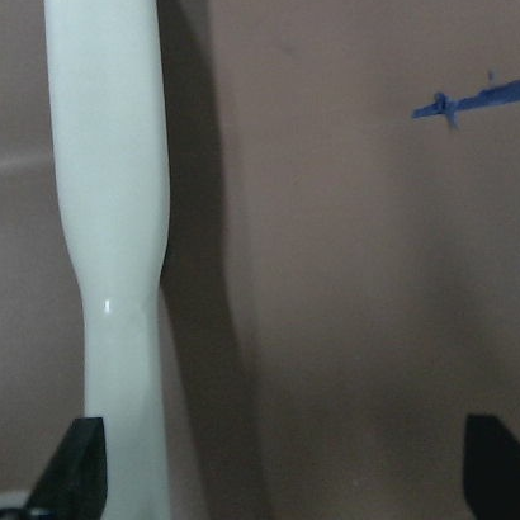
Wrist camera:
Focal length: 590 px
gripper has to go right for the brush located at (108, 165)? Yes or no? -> No.
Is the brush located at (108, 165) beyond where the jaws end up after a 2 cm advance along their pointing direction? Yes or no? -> Yes.
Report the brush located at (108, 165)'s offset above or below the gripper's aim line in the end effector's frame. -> 7.0 cm up.
